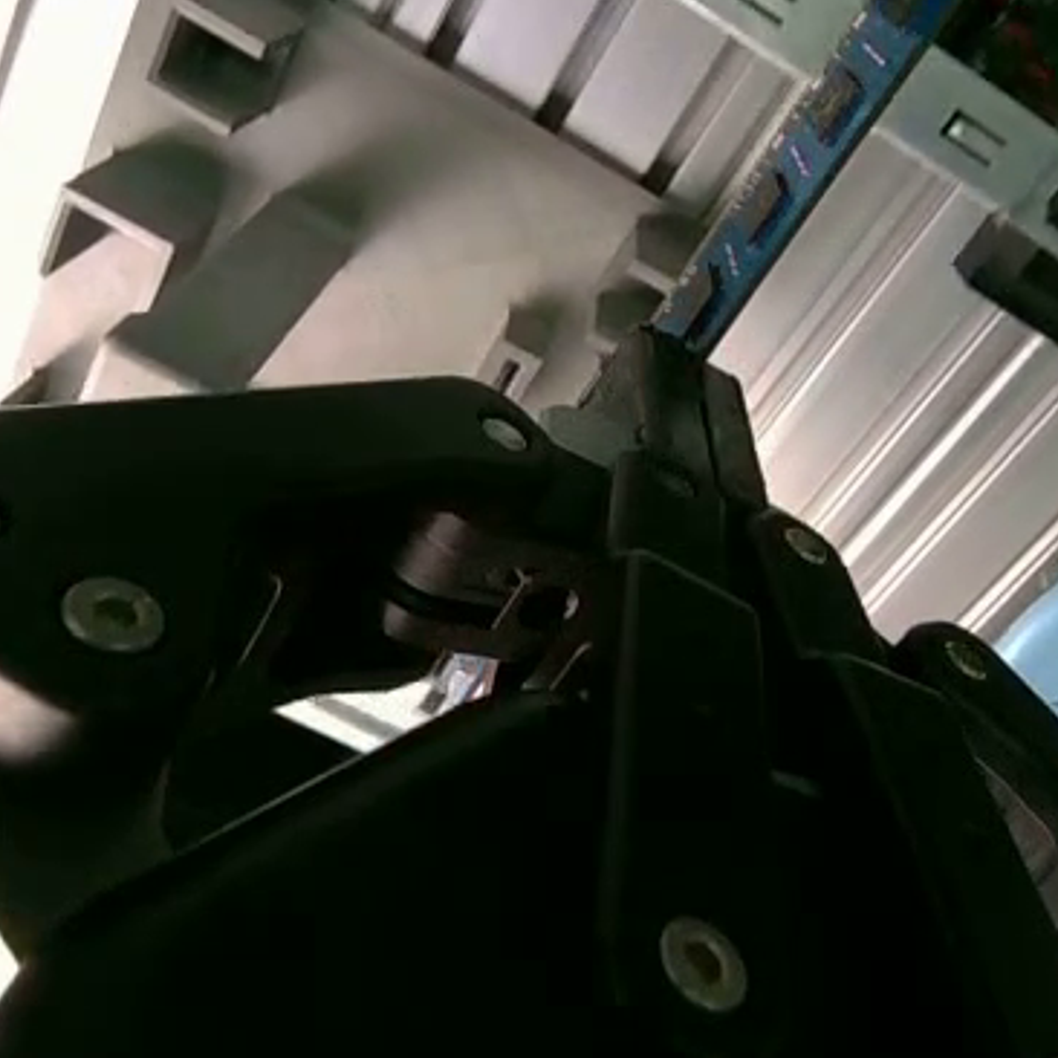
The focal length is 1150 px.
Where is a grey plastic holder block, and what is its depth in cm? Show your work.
Location: (229, 41)
Edges: (165, 26), (288, 69)
Apparent size = √((288 - 165)² + (69 - 26)²) = 130 px
Physical size ≈ 3.9 cm
Distance from the camera = focal length · physical size / apparent size = 1150 · 3.9 / 130 = 34.5 cm
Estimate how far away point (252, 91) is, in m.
0.34
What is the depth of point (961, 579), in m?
0.44
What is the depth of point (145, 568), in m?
0.08
